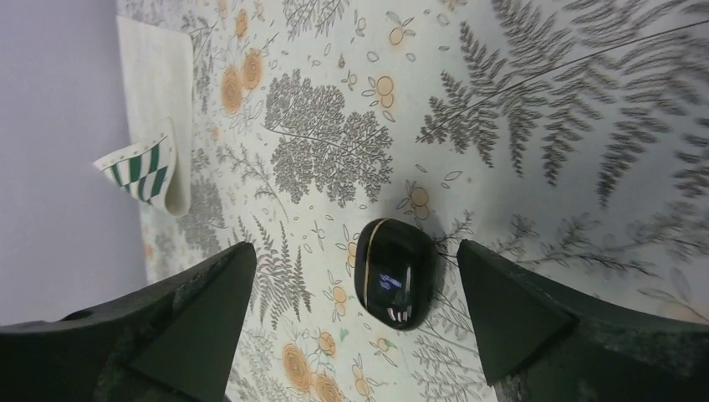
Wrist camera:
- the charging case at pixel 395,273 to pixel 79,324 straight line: 4.8 inches
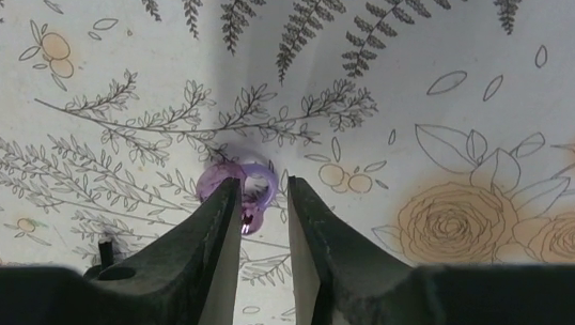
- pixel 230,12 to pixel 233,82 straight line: 0.9 inches
